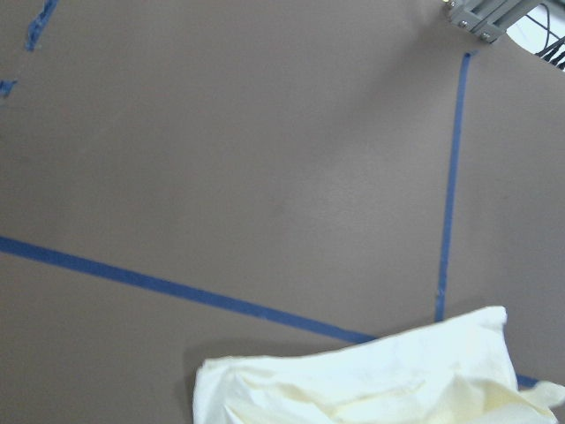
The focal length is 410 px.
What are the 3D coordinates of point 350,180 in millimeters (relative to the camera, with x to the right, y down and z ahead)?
(62, -31, 379)

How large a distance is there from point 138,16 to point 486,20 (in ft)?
1.244

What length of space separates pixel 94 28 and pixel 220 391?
0.971 feet

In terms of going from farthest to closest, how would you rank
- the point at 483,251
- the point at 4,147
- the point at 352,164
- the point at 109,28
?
the point at 483,251 > the point at 352,164 > the point at 109,28 > the point at 4,147

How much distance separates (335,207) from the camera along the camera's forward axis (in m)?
0.367

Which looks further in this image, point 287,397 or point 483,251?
point 483,251

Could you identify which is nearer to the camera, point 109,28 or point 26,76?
point 26,76

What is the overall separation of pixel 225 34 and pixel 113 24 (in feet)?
0.307

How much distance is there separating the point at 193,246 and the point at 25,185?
0.402ft

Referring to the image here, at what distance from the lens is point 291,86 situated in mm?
381

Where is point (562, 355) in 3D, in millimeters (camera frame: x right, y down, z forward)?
(292, 147, 426)

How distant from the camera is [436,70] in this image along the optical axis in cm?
45.4

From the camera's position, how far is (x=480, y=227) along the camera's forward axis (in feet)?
1.395

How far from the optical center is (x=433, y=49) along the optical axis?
1.509 feet

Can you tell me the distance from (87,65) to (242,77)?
124 mm

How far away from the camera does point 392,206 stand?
390mm

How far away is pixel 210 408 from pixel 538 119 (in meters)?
0.490

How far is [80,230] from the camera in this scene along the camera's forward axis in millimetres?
288

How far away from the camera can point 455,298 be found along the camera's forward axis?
39.2 cm

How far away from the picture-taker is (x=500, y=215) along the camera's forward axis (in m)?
0.439

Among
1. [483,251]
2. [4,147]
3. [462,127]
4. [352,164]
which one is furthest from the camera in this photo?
[462,127]

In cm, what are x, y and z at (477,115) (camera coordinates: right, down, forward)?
(21.8, -11.2, 46.1)
